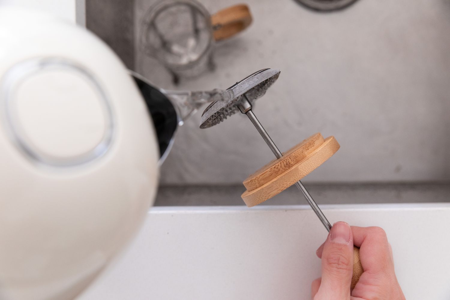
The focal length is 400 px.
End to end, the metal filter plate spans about 9 cm.
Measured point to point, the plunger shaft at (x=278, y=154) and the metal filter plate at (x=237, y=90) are 8 cm apart.
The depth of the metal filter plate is 34 cm.
